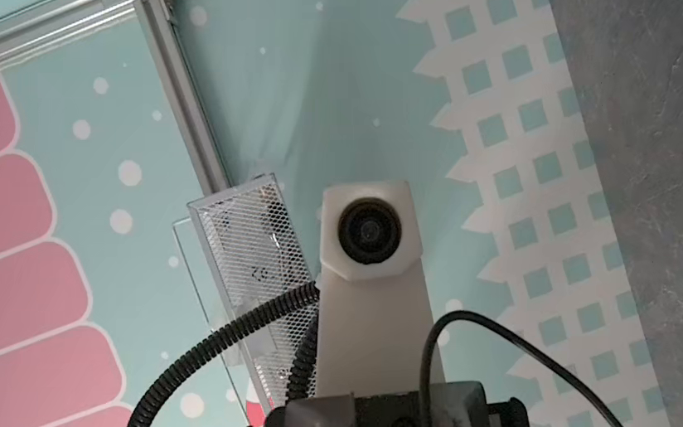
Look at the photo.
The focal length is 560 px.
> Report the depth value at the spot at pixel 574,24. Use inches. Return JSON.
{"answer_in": 20.7}
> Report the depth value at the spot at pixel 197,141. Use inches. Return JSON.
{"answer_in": 27.4}
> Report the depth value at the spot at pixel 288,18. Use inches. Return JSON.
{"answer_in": 27.8}
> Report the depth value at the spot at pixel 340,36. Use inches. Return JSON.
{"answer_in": 27.5}
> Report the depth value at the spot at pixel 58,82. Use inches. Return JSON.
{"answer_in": 29.5}
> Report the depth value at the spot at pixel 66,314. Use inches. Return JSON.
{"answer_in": 29.9}
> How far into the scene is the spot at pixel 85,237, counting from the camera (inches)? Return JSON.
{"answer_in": 29.6}
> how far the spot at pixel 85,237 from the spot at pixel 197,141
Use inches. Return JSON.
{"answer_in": 7.6}
